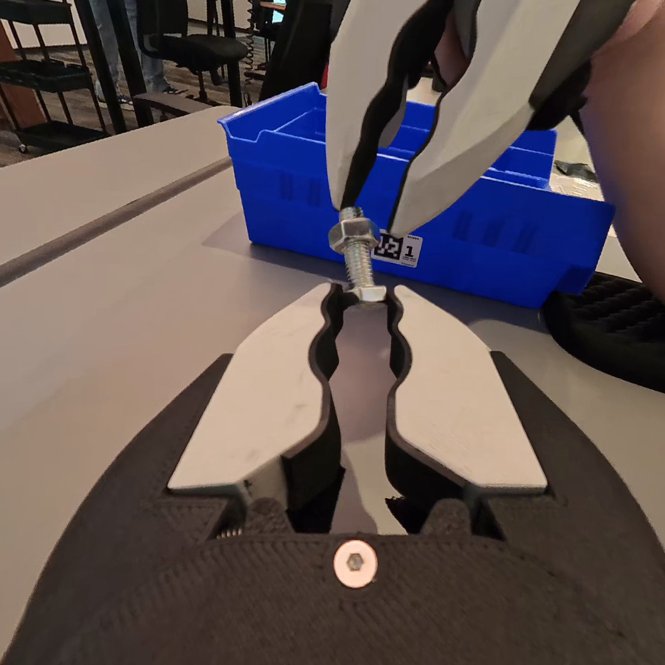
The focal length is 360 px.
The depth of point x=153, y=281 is 286 millimetres.
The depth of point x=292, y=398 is 83 millimetres.
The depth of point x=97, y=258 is 302 millimetres.
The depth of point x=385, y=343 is 255 millimetres.
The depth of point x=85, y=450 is 190 millimetres.
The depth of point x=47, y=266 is 290 millimetres.
